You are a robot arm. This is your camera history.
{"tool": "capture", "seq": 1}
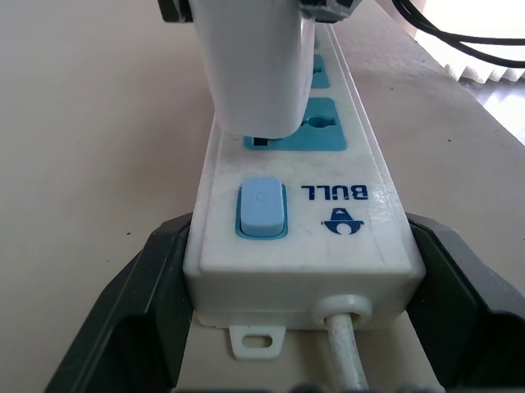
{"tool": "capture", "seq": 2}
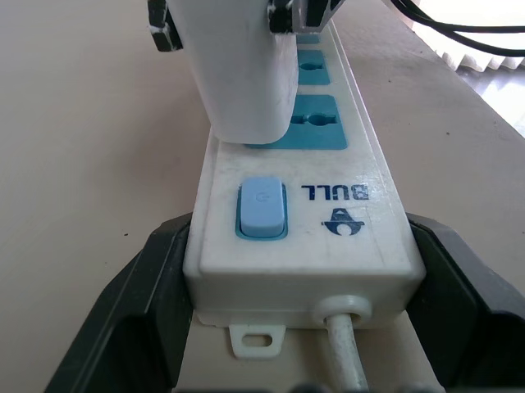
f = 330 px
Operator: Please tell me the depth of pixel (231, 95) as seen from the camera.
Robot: About 8.3 cm.
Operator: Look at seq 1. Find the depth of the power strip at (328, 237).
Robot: About 8.1 cm.
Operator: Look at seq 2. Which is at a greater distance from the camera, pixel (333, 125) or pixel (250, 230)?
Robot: Pixel (333, 125).
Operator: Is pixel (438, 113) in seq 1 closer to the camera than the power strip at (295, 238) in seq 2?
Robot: No.
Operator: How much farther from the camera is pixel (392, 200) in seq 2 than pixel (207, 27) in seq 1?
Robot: 2.4 cm.
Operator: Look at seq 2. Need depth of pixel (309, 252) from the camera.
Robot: About 7.8 cm.
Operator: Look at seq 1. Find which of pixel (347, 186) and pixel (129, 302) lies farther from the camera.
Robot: Pixel (347, 186).
